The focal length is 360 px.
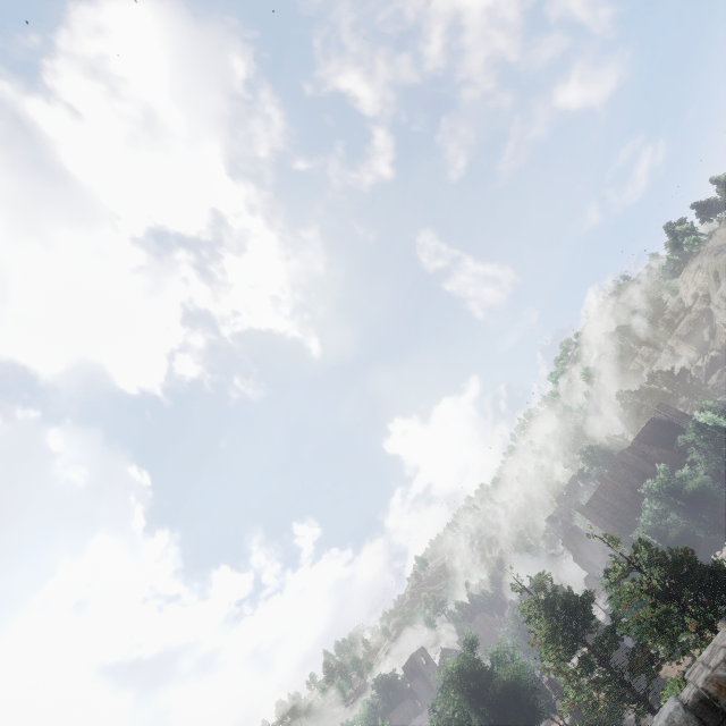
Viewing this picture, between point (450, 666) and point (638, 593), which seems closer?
point (638, 593)

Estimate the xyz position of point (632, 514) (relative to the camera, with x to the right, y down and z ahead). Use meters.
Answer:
(34.37, 19.32, 46.31)

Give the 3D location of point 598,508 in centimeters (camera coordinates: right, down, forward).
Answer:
(3123, 1934, 4816)

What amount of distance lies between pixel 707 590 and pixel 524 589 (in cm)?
1187

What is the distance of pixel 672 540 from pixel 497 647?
2091 centimetres

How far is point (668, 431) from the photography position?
55.4 meters

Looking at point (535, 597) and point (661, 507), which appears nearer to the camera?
point (535, 597)

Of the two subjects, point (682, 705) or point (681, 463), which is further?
point (681, 463)

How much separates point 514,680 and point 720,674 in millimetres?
33992

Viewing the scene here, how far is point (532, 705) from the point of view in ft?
98.4

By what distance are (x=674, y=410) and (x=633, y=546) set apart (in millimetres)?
51985

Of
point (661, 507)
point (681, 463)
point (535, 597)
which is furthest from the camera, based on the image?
point (681, 463)

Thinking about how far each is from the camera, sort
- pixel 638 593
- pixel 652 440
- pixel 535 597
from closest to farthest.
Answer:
pixel 638 593 → pixel 535 597 → pixel 652 440

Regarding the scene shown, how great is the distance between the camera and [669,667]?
110 feet

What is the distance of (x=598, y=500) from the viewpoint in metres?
48.5

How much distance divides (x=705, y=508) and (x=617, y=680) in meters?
29.1

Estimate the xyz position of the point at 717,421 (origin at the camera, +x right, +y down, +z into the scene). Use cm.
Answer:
(3717, 613, 3806)

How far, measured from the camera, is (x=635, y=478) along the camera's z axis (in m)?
47.6

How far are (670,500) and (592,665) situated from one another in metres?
28.9

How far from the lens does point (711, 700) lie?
614 cm

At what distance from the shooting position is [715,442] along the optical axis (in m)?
39.3

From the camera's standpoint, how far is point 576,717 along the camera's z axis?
33500mm

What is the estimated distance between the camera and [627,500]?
46750 millimetres
